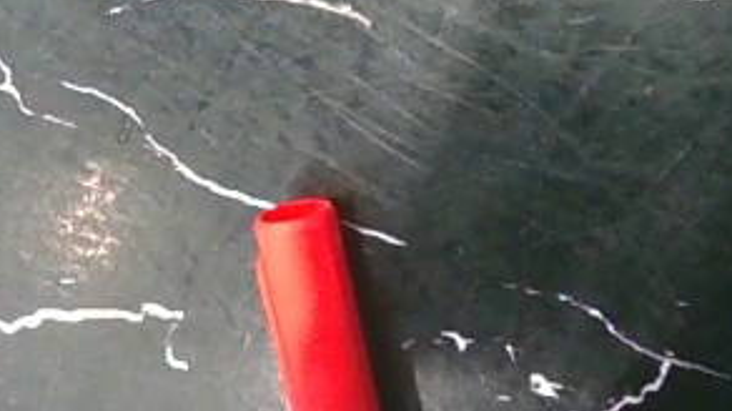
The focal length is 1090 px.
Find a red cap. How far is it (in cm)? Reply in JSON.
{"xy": [324, 349], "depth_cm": 14.9}
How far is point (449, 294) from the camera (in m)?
0.148
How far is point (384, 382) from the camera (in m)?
0.158
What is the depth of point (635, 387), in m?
0.145
